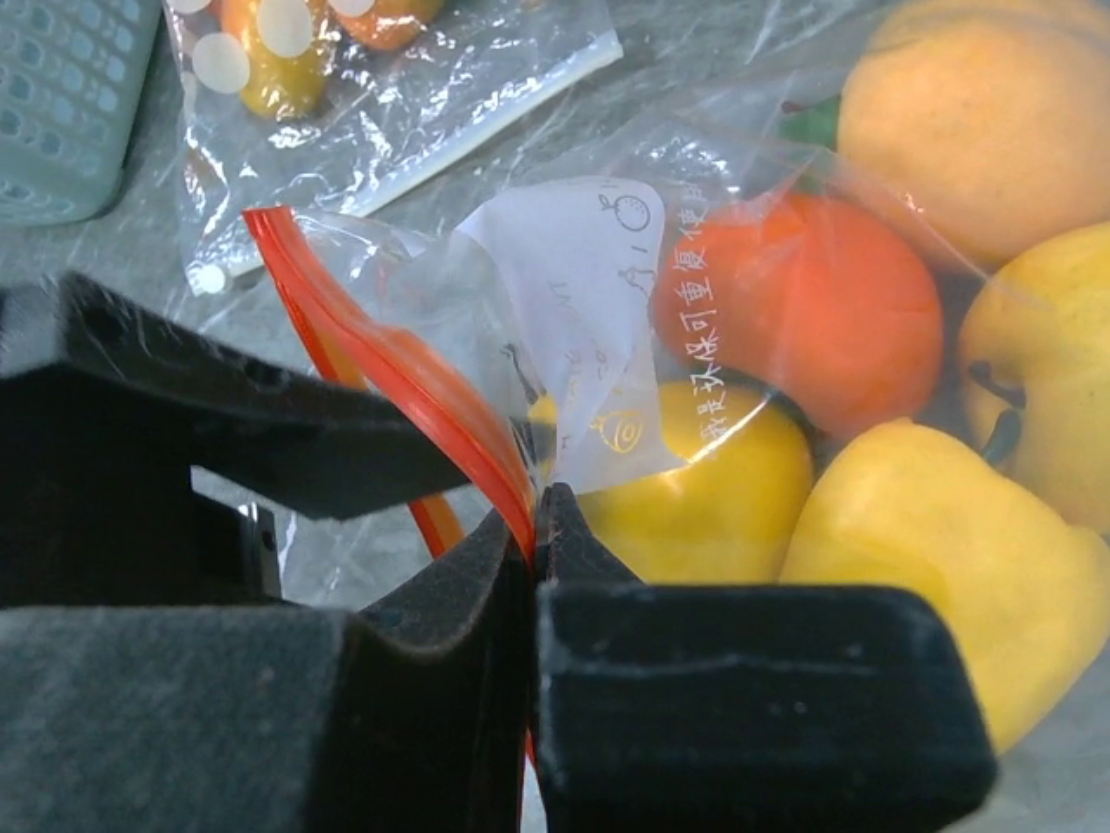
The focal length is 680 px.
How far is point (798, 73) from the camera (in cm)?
26.1
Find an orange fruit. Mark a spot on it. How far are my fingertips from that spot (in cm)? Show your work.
Where the fingertips would meet: at (553, 489), depth ≈ 14.9 cm
Orange fruit: at (807, 299), depth ≈ 18.6 cm
Ahead = object depth − fingertip depth = 18.6 − 14.9 = 3.7 cm
Right of the fingertips ≈ 6.9 cm
Down from the fingertips ≈ -4.8 cm
Straight-line distance = √(ahead² + right² + down²) = √(3.7² + 6.9² + (-4.8)²) = 9.2 cm
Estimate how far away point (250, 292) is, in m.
0.387
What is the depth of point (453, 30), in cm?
33.8
